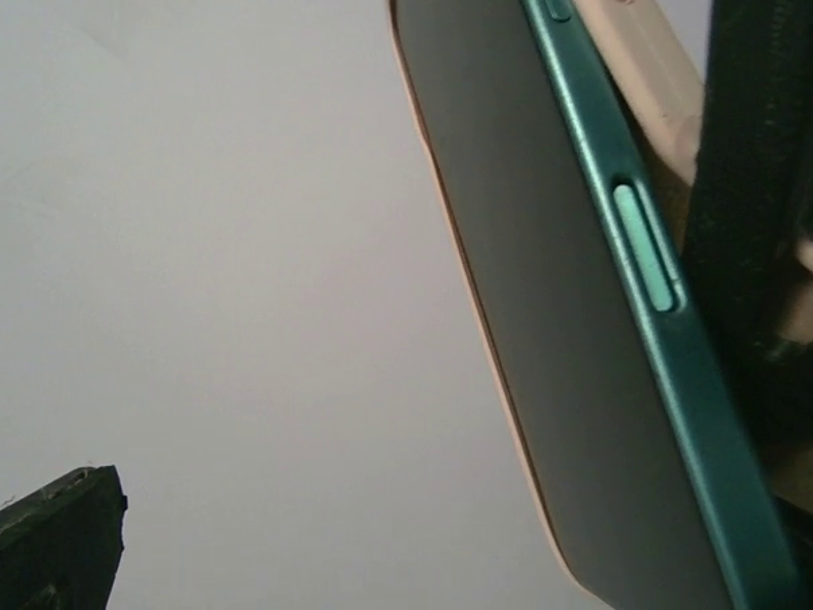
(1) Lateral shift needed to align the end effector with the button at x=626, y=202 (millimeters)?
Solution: Right 29mm
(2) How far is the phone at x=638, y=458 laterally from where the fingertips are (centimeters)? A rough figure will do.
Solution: Right 3cm
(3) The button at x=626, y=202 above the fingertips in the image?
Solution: Yes
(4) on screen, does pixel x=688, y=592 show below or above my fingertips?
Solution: Below
